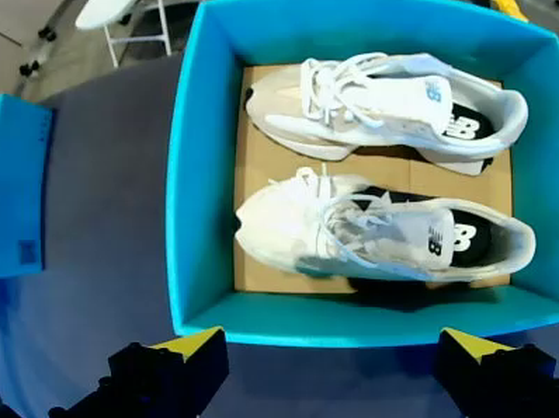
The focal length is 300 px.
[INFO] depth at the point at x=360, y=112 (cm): 23
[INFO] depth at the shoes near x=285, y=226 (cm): 27
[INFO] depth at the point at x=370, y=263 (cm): 23
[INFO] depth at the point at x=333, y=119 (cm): 26
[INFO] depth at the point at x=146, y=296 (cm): 38
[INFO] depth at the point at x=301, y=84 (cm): 27
